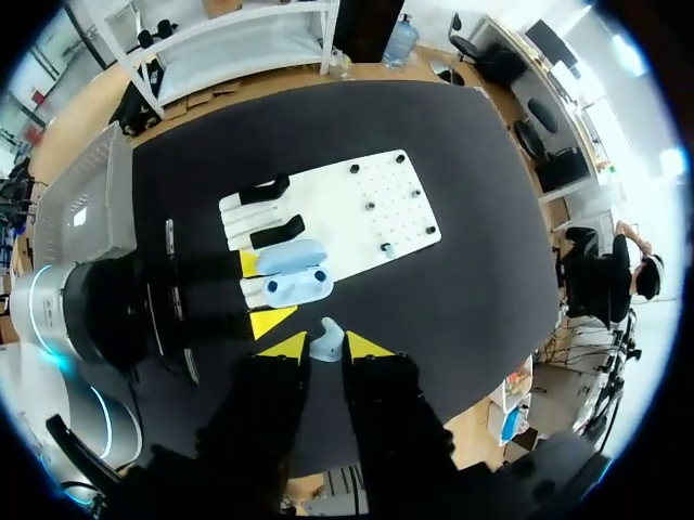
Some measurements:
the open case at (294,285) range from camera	154 mm
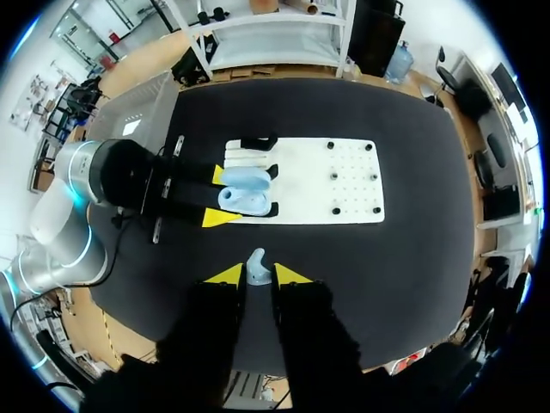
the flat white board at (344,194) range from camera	296 mm
